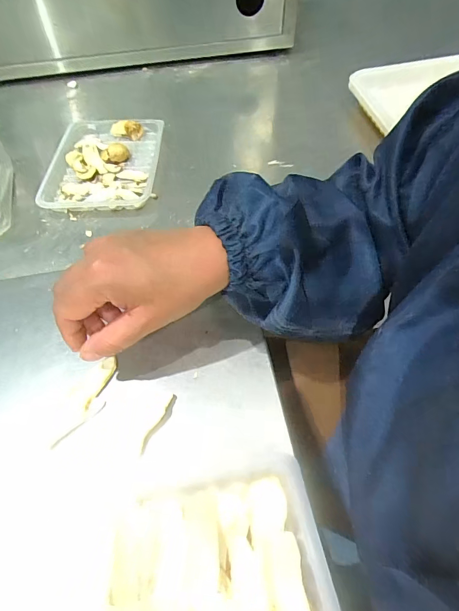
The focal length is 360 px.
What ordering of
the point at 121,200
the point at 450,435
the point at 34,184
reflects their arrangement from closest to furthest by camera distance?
the point at 450,435
the point at 121,200
the point at 34,184

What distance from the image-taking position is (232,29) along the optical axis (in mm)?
602

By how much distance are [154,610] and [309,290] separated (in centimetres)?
23.5

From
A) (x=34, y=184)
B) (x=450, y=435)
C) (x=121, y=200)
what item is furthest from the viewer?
(x=34, y=184)

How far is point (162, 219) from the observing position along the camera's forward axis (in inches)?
16.64

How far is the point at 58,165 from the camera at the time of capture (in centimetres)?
45.8

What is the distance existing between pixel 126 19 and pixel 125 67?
0.069 meters

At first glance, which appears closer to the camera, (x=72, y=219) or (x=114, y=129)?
(x=72, y=219)

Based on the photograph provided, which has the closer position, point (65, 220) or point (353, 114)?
point (65, 220)

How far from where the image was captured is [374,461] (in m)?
0.237

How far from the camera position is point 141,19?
22.48 inches

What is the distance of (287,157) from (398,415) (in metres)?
0.370

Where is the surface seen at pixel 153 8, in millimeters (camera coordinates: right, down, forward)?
(-119, -466, 560)

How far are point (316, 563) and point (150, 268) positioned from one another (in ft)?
0.702

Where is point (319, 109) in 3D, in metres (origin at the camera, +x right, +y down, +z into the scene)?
(0.136, -0.296, 0.539)

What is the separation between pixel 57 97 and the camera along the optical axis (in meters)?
0.643

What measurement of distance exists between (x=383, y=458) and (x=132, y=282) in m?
0.198

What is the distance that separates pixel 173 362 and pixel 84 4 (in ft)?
1.894

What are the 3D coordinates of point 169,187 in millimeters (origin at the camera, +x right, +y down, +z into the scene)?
(-75, -148, 449)

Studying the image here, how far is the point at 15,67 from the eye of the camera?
1.938 ft

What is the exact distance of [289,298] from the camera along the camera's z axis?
0.910 ft

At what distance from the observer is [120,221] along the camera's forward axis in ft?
1.384
